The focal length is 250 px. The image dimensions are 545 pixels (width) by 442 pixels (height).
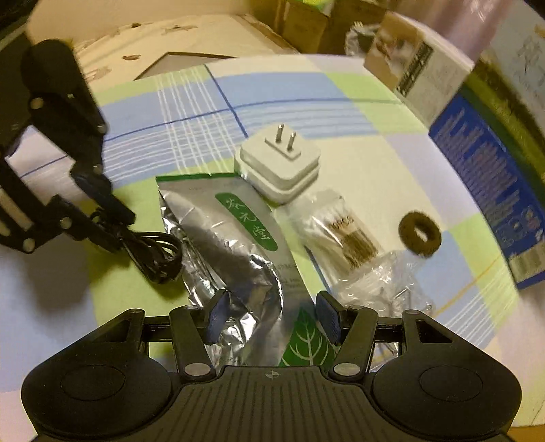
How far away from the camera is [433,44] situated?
238mm

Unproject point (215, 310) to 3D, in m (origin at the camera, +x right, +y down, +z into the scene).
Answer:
(-0.024, 0.032, 0.104)

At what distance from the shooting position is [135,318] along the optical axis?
7.8cm

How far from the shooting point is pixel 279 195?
0.650 ft

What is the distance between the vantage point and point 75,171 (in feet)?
0.37

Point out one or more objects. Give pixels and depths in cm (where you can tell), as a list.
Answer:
- white plug adapter (279, 170): 19.1 cm
- dark ring (420, 235)
- blue milk carton box (494, 184)
- foil pouch (245, 258): 13.6 cm
- crinkled clear bag (382, 282)

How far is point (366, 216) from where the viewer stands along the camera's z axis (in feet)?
0.72

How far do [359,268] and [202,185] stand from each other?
0.12 metres

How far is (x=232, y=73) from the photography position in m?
0.29

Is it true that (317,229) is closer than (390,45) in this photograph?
Yes

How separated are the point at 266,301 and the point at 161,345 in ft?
0.23

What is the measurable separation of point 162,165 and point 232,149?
0.217 feet

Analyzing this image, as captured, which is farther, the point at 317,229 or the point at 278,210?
the point at 278,210

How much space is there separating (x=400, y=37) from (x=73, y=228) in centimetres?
48.1

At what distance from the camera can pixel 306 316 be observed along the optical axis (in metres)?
0.13

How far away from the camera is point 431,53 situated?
9.79 inches

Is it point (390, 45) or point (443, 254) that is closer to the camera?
point (443, 254)

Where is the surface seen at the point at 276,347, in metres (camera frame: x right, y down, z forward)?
(0.002, 0.055, 0.116)
